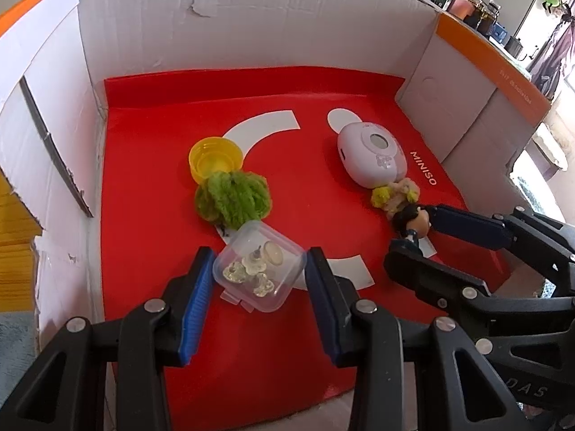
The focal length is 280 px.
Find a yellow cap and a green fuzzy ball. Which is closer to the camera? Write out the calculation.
Yellow cap: pixel (215, 159), depth ≈ 14.9 cm
Green fuzzy ball: pixel (235, 199), depth ≈ 12.5 cm
Depths: 12.5 < 14.9
Closer to the camera: green fuzzy ball
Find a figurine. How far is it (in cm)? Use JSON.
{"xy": [412, 226], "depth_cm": 14.3}
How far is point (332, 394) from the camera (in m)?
0.093
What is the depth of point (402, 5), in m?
0.162
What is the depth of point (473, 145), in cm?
17.4
